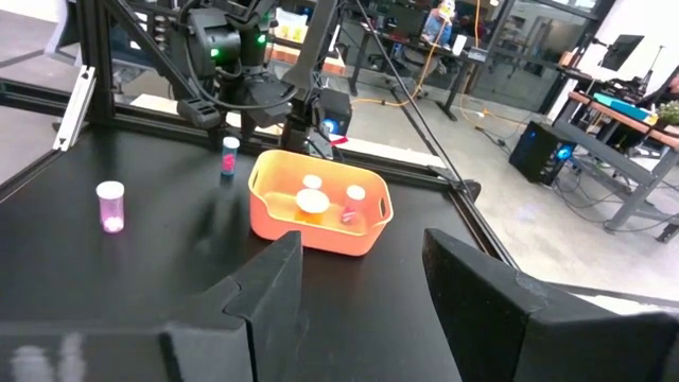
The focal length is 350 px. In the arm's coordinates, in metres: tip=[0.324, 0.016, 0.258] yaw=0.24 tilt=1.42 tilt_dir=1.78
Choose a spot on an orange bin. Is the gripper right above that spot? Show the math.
Orange bin: at (318, 216)
Where the gripper would land: below the picture
Error right in the picture ≈ 0.013 m
Error up in the picture ≈ 0.313 m
Picture right, in the arm's axes = (cos(yaw), sin(yaw)) = (cos(0.24), sin(0.24)) = (0.971, 0.238)
Picture up, in the arm's axes = (-sin(yaw), cos(yaw)) = (-0.238, 0.971)
Move = error right × picture right + error up × picture up = 0.013 × (0.971, 0.238) + 0.313 × (-0.238, 0.971) = (-0.062, 0.307) m
New position = tip + move = (0.324, 0.016) + (-0.062, 0.307) = (0.262, 0.323) m
Length of the move = √((-0.062)² + 0.307²) = 0.313 m
Lined up (within 0.02 m)? 0.313 ≥ 0.02, so no
